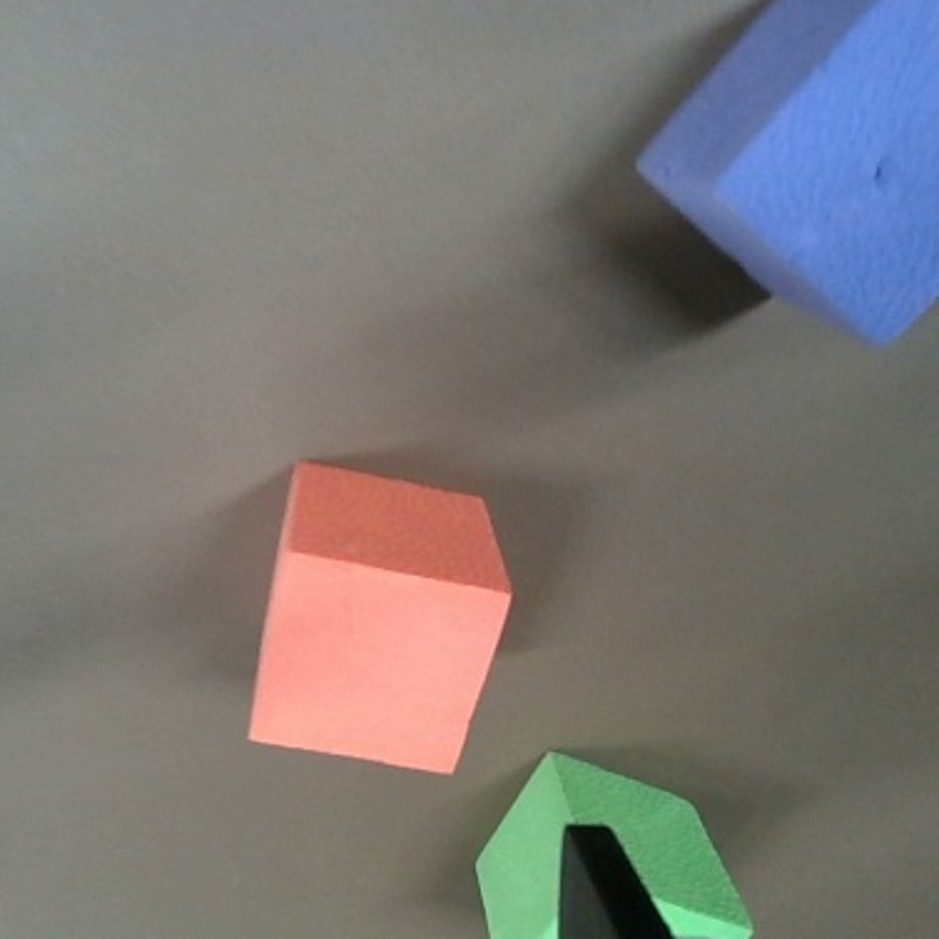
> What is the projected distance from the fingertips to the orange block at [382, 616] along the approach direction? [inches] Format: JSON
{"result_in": 3.6}
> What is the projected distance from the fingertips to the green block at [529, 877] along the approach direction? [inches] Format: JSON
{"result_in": 6.1}
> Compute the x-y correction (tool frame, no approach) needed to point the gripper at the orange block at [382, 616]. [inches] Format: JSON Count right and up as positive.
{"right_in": 0.8, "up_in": 1.0}
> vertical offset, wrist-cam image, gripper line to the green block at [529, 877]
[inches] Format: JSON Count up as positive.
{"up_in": -3.1}
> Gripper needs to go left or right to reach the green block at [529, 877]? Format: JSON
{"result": "right"}
